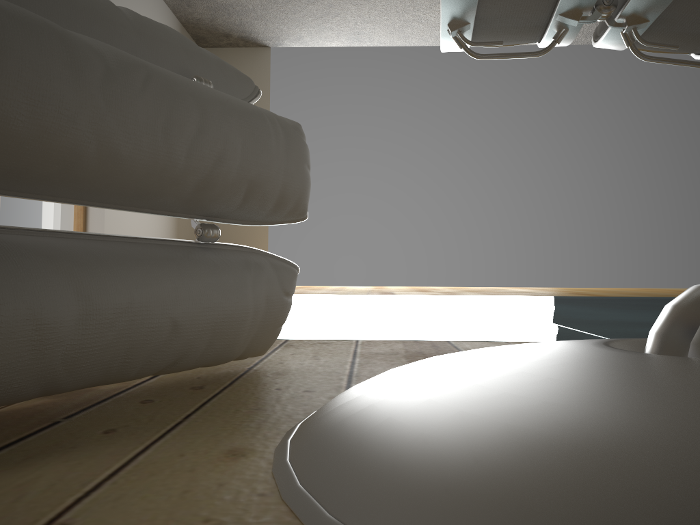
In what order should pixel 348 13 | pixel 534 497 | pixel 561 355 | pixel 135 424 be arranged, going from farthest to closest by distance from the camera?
1. pixel 348 13
2. pixel 135 424
3. pixel 561 355
4. pixel 534 497

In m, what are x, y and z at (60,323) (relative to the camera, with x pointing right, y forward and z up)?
(-0.21, 0.43, -0.06)

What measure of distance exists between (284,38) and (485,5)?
19.1 feet

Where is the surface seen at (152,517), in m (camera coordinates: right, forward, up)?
(-0.09, 0.28, -0.13)

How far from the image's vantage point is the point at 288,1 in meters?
5.19

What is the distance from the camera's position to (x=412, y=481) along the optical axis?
0.26 meters

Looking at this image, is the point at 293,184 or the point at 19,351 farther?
the point at 293,184

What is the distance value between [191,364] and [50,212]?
3511 mm

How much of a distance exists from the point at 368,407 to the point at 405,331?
33.8 inches

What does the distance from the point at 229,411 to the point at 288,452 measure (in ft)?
0.49

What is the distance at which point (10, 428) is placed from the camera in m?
0.44

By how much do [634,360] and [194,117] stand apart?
0.39m

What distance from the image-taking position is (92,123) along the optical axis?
43 cm

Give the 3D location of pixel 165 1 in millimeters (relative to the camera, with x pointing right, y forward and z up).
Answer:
(-1582, 5203, 2083)

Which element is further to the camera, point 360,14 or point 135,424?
point 360,14

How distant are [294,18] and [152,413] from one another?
217 inches

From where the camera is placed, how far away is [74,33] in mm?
455

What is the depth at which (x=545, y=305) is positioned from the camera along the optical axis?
2.29m

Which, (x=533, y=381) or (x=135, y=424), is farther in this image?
(x=135, y=424)

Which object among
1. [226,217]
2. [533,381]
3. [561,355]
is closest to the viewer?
[533,381]

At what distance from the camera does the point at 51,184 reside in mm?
446

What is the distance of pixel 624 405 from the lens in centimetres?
28

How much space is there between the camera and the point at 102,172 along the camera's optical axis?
1.51ft
